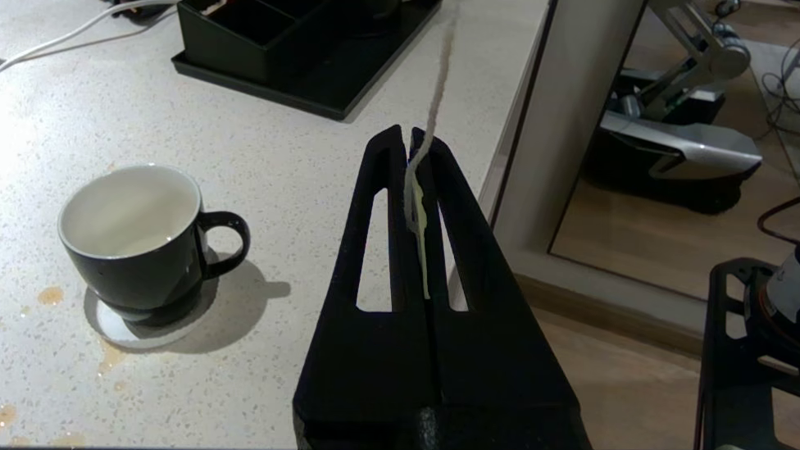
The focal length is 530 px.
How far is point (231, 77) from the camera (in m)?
0.60
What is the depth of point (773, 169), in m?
1.73
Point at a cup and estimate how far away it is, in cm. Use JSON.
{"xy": [135, 241], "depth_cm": 34.9}
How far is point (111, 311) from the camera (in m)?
0.40
